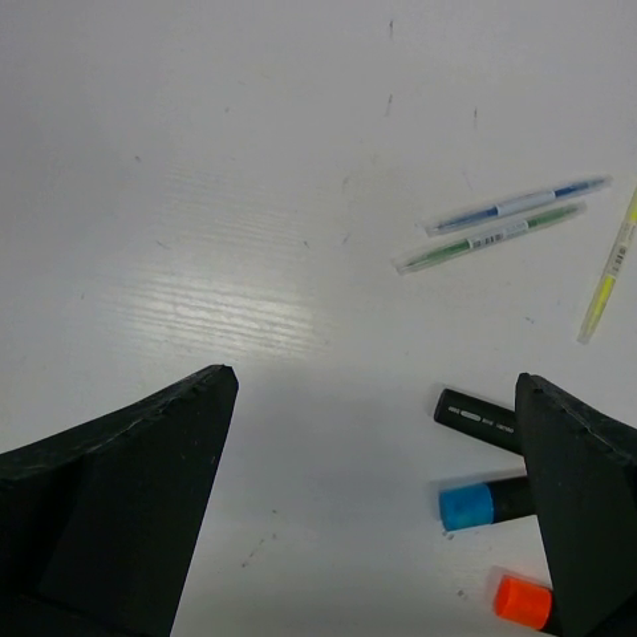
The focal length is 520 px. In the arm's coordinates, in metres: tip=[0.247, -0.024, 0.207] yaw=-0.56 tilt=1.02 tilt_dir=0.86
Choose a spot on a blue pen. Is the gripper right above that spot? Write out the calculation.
Blue pen: at (544, 198)
Where the gripper would land: (314, 382)
Error right in the image ≈ 0.167 m
Error up in the image ≈ 0.137 m
Image right, in the arm's axes = (cos(yaw), sin(yaw)) = (cos(-0.56), sin(-0.56)) = (0.847, -0.531)
Image up, in the arm's axes = (-sin(yaw), cos(yaw)) = (0.531, 0.847)
Move = error right × image right + error up × image up = 0.167 × (0.847, -0.531) + 0.137 × (0.531, 0.847) = (0.214, 0.027) m
Target = tip + move = (0.247, -0.024) + (0.214, 0.027) = (0.461, 0.003) m
Distance to move = √(0.214² + 0.027²) = 0.216 m
Lined up (within 0.02 m)? 0.216 ≥ 0.02, so no
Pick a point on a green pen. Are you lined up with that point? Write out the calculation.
Green pen: at (429, 258)
Where the gripper would land: (314, 382)
Error right in the image ≈ 0.078 m
Error up in the image ≈ 0.087 m
Image right, in the arm's axes = (cos(yaw), sin(yaw)) = (cos(-0.56), sin(-0.56)) = (0.847, -0.531)
Image up, in the arm's axes = (-sin(yaw), cos(yaw)) = (0.531, 0.847)
Move = error right × image right + error up × image up = 0.078 × (0.847, -0.531) + 0.087 × (0.531, 0.847) = (0.112, 0.032) m
Target = tip + move = (0.247, -0.024) + (0.112, 0.032) = (0.359, 0.008) m
Distance to move = √(0.112² + 0.032²) = 0.116 m
Lined up (within 0.02 m)? 0.116 ≥ 0.02, so no
